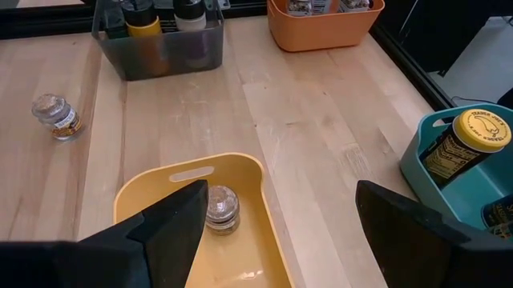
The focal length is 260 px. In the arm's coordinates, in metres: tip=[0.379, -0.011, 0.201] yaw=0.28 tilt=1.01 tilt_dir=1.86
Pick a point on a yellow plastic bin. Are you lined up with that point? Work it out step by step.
Yellow plastic bin: pixel (253, 205)
Spot straight below the gripper: (270, 279)
Offset right in the image ≈ -0.019 m
Offset up in the image ≈ 0.076 m
Image right, in the arm's axes = (cos(yaw), sin(yaw)) = (cos(0.28), sin(0.28)) = (0.961, 0.276)
Image up, in the arm's axes = (-sin(yaw), cos(yaw)) = (-0.276, 0.961)
Move = offset right × image right + offset up × image up = -0.019 × (0.961, 0.276) + 0.076 × (-0.276, 0.961) = (-0.039, 0.068) m
New position = tip + move = (0.379, -0.011) + (-0.039, 0.068) = (0.340, 0.057) m
Distance to move = √((-0.039)² + 0.068²) = 0.078 m
Lined up (within 0.02 m)? 0.078 ≥ 0.02, so no
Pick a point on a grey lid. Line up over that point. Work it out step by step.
Grey lid: pixel (218, 209)
Spot straight below the gripper: (270, 279)
Offset right in the image ≈ -0.052 m
Offset up in the image ≈ 0.054 m
Image right, in the arm's axes = (cos(yaw), sin(yaw)) = (cos(0.28), sin(0.28)) = (0.961, 0.276)
Image up, in the arm's axes = (-sin(yaw), cos(yaw)) = (-0.276, 0.961)
Move = offset right × image right + offset up × image up = -0.052 × (0.961, 0.276) + 0.054 × (-0.276, 0.961) = (-0.065, 0.038) m
New position = tip + move = (0.379, -0.011) + (-0.065, 0.038) = (0.314, 0.027) m
Distance to move = √((-0.065)² + 0.038²) = 0.075 m
Already lined up (within 0.02 m)? 0.075 ≥ 0.02, so no
